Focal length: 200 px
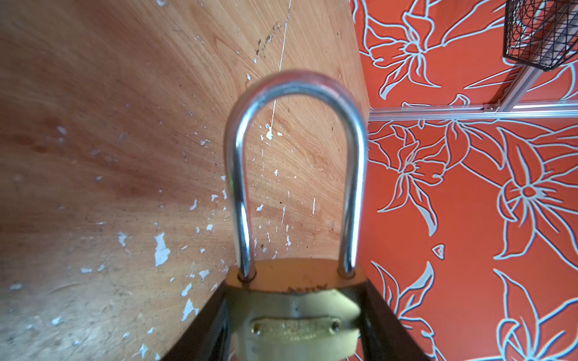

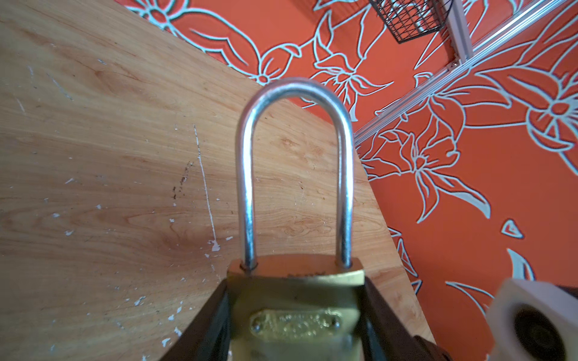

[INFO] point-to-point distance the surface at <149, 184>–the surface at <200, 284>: 121 millimeters
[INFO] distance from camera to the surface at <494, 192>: 529 millimeters
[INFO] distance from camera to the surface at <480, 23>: 528 millimeters
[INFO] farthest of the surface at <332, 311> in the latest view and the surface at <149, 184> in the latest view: the surface at <149, 184> in the latest view
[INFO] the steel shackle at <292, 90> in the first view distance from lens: 59 millimeters
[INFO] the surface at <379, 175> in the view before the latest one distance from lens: 769 millimeters
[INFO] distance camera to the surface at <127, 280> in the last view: 186 millimeters
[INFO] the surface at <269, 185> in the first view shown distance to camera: 234 millimeters
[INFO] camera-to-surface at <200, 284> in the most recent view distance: 223 millimeters
